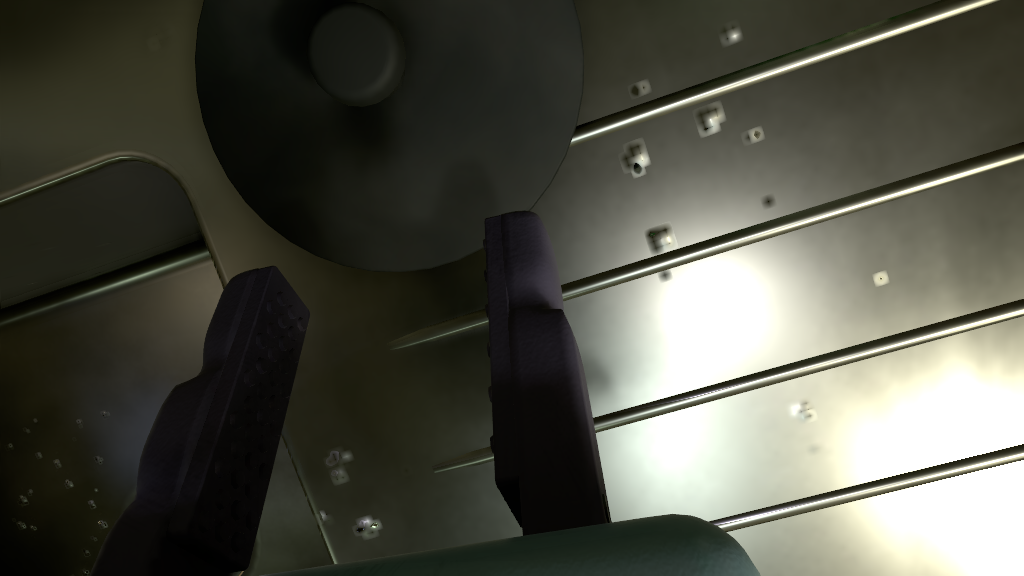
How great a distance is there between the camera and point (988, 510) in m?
0.183

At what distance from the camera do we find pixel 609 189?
17.8 cm

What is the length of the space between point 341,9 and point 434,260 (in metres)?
0.073

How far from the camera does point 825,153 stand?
17.1 cm

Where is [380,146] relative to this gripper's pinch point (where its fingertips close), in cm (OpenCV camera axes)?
(-3.5, -3.4, 5.5)

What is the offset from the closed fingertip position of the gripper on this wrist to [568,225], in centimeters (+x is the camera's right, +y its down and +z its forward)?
(2.2, -1.1, 6.2)

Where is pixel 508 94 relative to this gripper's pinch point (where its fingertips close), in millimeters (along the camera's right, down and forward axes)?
(3, -48, 51)

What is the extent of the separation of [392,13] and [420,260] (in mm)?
72

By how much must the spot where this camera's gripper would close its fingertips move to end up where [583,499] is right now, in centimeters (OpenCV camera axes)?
(1.3, 3.4, -4.8)

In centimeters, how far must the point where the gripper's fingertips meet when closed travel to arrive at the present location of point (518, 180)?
6.1

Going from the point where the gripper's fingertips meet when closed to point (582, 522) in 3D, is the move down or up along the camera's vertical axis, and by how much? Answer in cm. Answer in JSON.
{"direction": "down", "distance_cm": 3.6}

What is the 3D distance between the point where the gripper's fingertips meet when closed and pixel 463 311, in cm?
7.2

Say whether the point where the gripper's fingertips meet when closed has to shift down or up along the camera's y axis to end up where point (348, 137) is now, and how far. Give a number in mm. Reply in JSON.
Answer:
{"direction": "up", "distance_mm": 37}

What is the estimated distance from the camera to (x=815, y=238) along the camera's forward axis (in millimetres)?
175

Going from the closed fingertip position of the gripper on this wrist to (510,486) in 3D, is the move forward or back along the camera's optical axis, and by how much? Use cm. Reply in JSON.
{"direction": "back", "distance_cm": 4.3}

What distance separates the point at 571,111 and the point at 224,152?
109mm

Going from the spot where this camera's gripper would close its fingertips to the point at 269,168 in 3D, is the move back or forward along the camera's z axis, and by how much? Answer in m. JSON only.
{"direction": "forward", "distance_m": 0.061}

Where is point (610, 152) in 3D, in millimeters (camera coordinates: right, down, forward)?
(30, -41, 176)

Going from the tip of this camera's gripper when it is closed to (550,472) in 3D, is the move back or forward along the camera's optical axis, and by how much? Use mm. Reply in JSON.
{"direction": "back", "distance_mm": 45}

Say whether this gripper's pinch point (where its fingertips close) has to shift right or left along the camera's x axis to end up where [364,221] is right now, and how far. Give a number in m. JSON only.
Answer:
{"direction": "left", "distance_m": 0.041}
